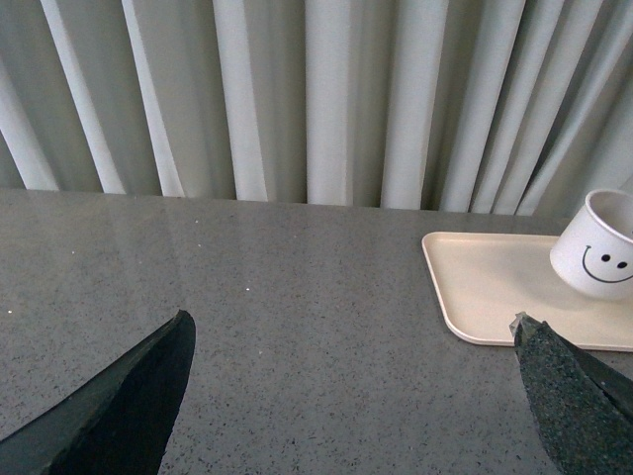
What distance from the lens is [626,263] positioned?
369 millimetres

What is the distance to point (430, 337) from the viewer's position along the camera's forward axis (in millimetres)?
424

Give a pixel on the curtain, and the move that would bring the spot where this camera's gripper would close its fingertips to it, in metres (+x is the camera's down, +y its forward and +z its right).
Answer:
[298, 90], offset (-0.267, 0.531, -0.037)

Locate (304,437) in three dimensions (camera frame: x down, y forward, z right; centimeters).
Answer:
(16.0, 32.4, -1.0)

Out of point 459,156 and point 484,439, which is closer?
point 484,439

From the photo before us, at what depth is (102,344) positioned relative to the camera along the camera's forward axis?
40.9 cm

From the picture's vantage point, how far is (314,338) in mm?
420

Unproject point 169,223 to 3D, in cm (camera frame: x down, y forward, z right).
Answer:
(-3.3, 63.8, -23.7)

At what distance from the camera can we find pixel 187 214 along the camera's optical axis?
66.6 centimetres

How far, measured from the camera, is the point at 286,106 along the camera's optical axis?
0.645 m

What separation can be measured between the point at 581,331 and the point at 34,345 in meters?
0.585

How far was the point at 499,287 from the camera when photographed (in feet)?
1.644

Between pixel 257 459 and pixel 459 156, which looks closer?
pixel 257 459

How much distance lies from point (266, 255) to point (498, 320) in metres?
0.308

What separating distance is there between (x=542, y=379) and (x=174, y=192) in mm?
712

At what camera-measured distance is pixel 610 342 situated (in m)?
0.417

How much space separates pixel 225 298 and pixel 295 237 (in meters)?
0.169

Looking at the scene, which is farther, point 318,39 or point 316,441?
point 318,39
